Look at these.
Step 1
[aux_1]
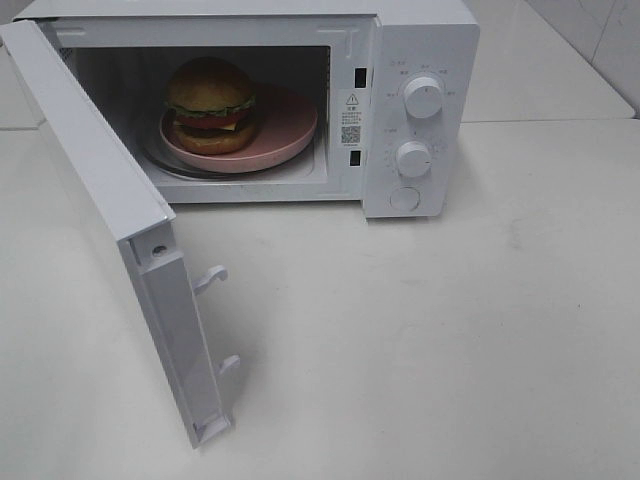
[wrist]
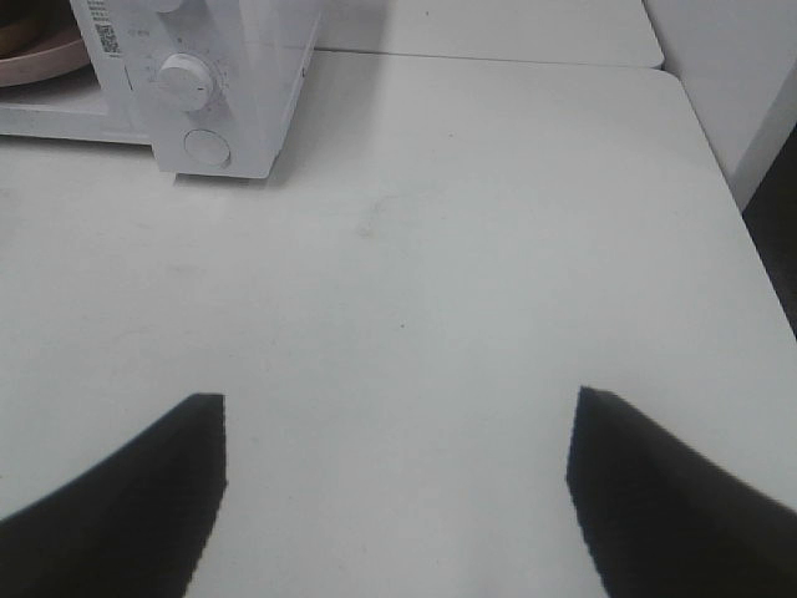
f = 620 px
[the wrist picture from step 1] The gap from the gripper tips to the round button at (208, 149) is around 43.2 centimeters.
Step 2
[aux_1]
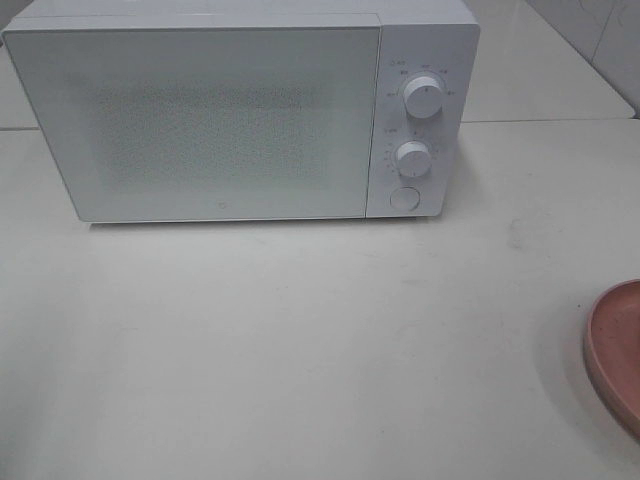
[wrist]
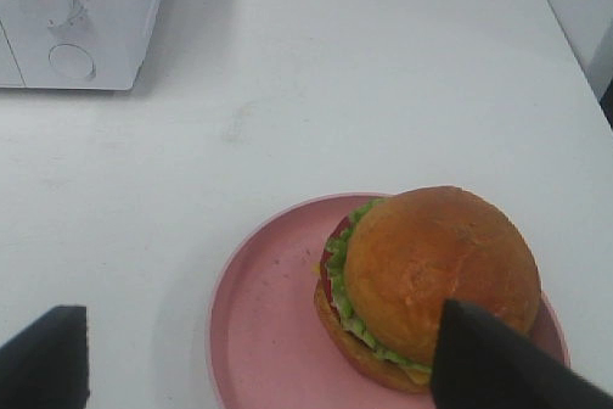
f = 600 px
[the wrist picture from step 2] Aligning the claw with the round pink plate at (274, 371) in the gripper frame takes 1.2 centimeters right and 16.3 centimeters down.
